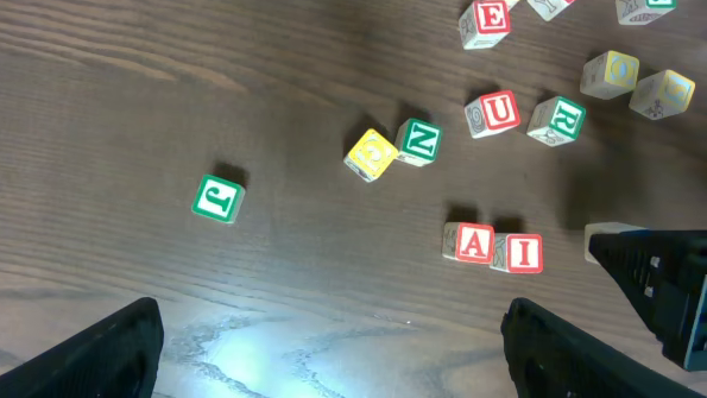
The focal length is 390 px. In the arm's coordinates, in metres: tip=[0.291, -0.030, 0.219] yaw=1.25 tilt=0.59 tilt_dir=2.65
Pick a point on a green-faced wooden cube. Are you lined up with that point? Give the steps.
Green-faced wooden cube: at (220, 196)
Where the gripper would land: (296, 258)
Error right in the picture ≈ -0.059 m
Error up in the picture ≈ 0.049 m
Picture right, in the arm's axes = (cos(yaw), sin(yaw)) = (cos(1.25), sin(1.25)) = (0.315, 0.949)
Picture up, in the arm's axes = (-sin(yaw), cos(yaw)) = (-0.949, 0.315)
Move = error right × picture right + error up × picture up = -0.059 × (0.315, 0.949) + 0.049 × (-0.949, 0.315) = (-0.065, -0.041) m
Goal = tip + move = (0.291, -0.030) + (-0.065, -0.041) = (0.226, -0.071) m
Distance to move = √((-0.065)² + (-0.041)²) = 0.077 m
Lined up (within 0.02 m)? 0.077 ≥ 0.02, so no
